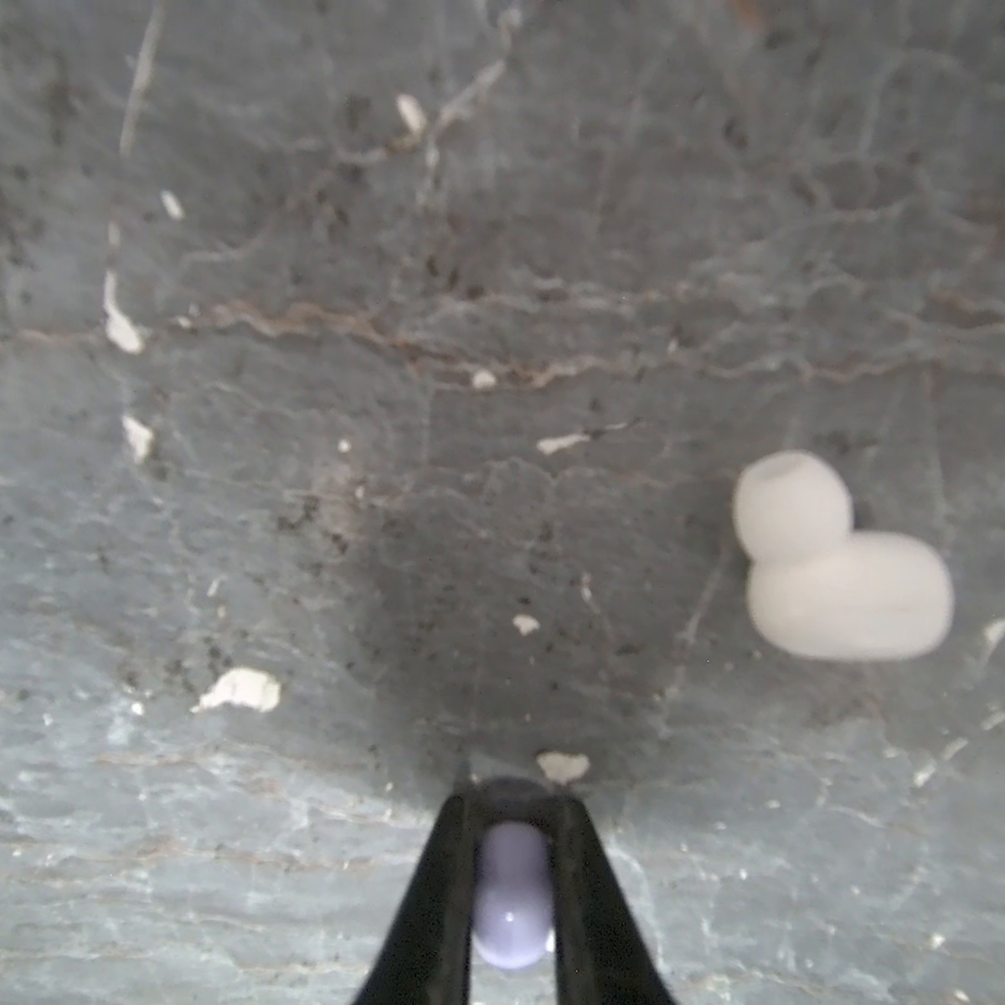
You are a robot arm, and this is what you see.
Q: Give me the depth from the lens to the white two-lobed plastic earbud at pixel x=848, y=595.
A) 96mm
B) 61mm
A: B
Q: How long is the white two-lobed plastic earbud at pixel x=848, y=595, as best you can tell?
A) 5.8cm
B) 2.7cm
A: B
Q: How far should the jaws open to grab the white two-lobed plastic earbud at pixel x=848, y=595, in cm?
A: 1.6cm
